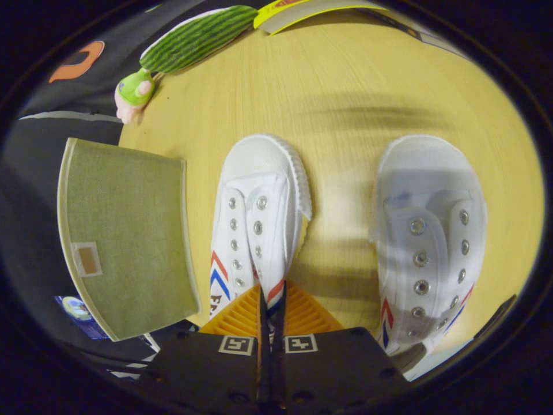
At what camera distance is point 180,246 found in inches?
8.73

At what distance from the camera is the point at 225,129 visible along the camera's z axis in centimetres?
20.5

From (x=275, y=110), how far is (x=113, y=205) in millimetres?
212

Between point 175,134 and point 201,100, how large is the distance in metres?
0.078

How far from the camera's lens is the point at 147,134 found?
311 millimetres

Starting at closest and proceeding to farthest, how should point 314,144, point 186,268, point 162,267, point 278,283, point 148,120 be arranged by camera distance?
point 278,283 → point 314,144 → point 162,267 → point 186,268 → point 148,120

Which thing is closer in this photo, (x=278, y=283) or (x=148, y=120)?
(x=278, y=283)

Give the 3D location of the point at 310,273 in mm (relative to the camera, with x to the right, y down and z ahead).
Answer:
(31, 68, 157)

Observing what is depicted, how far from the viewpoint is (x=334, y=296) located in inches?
5.73

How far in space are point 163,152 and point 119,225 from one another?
184 mm

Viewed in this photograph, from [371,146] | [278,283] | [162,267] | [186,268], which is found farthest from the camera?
[186,268]

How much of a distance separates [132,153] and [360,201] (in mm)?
246

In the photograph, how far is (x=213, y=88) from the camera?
0.730 ft

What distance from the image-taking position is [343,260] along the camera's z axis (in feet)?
0.474

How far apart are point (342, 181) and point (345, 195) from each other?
14 mm

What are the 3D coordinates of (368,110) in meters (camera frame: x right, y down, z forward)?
(0.088, -0.105, 0.135)

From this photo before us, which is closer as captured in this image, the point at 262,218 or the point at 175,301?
the point at 262,218

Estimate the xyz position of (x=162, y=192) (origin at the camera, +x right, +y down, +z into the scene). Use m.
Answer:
(-0.145, -0.022, 0.203)

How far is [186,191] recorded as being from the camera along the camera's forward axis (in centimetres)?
23.5

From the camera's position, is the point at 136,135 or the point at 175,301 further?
the point at 136,135

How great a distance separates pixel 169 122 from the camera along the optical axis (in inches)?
10.60

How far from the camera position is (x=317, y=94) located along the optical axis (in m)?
0.156

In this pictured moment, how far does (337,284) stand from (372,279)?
32mm
